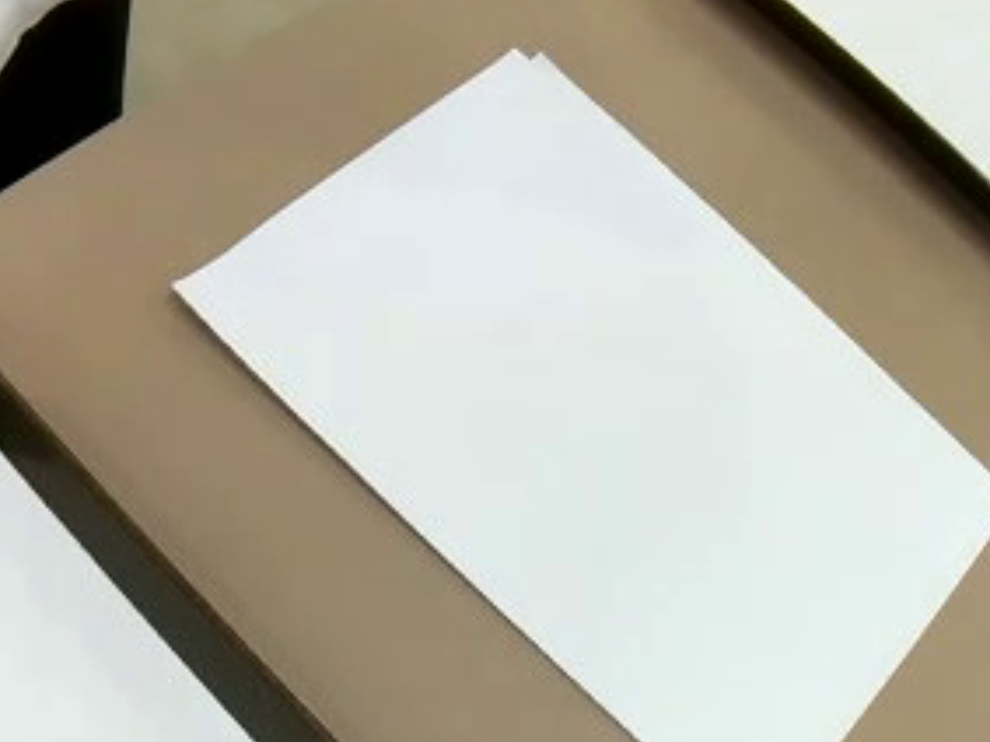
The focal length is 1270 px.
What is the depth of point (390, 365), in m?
0.476
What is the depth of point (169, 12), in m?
1.656
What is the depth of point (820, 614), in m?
0.482
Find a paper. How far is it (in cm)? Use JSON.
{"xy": [529, 337], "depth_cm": 49.7}
